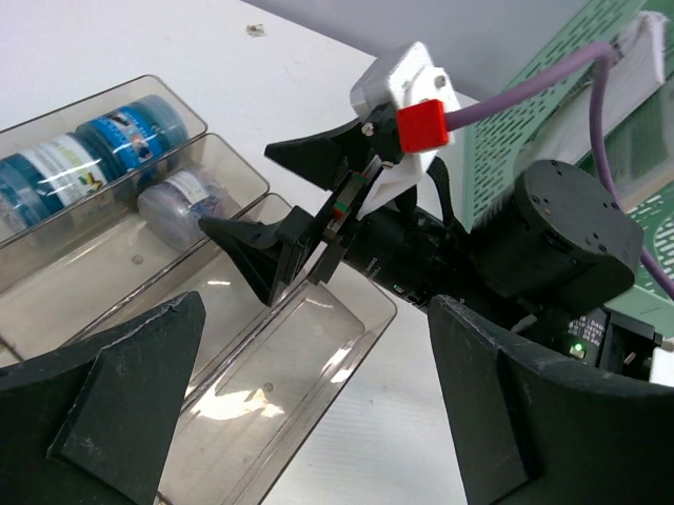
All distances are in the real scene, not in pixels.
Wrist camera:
**Question:** What's the distance between the spot at pixel (294, 323) and the spot at pixel (488, 298)?
**Answer:** Best guess: 0.202 m.

**Question:** Tell me how much more distant the spot at pixel (311, 68) is than the spot at pixel (488, 298).
**Answer:** Approximately 0.324 m.

**Question:** Measure how far the spot at pixel (226, 172) and the spot at pixel (541, 388) are from each other.
**Answer:** roughly 0.374 m

**Question:** Need the closer of the spot at pixel (399, 71) and the spot at pixel (303, 193) to the camera.
**Answer:** The closer one is the spot at pixel (399, 71).

**Question:** How far is it from the spot at pixel (399, 71) over to the spot at pixel (303, 193)?
**Answer:** That's roughly 0.290 m.

**Question:** Find the distance between the spot at pixel (541, 388) and the camera.
**Answer:** Looks like 0.070 m.

